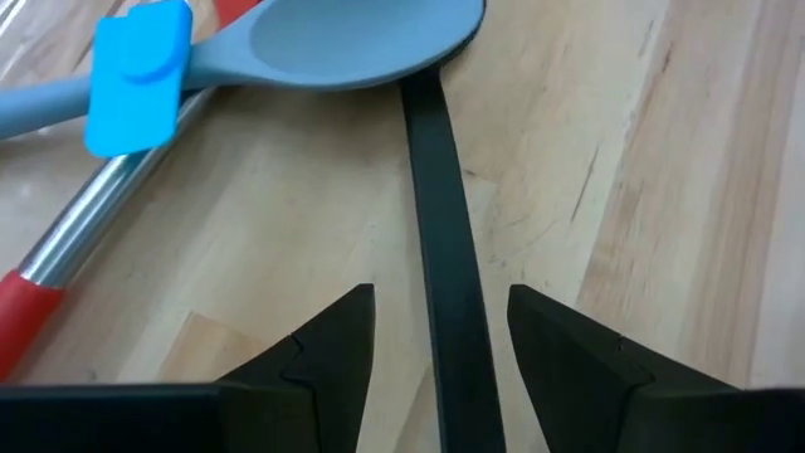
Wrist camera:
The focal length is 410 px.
Specify the displacement of the fingertips to the grey spoon, resolved along the gripper's left-right, up-down and forward-back axes.
Options: left 1.5 inches, then down 2.7 inches, then forward 2.5 inches | left 1.5 inches, then up 2.7 inches, then forward 2.5 inches | right 1.5 inches, then up 2.7 inches, then forward 2.5 inches | right 1.5 inches, then down 2.7 inches, then forward 2.5 inches
Answer: left 1.5 inches, then up 2.7 inches, then forward 2.5 inches
How far forward, along the gripper's axis, is the black handle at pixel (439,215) from the tips of the jaws?
Options: 0.9 inches | 1.6 inches
Answer: 1.6 inches
Say whether the arm needs to shift left or right to align with the red-handled spatula.
Options: left | right
Answer: left
The red-handled spatula is how far from the camera?
Options: 5.2 inches | 2.6 inches
Answer: 5.2 inches
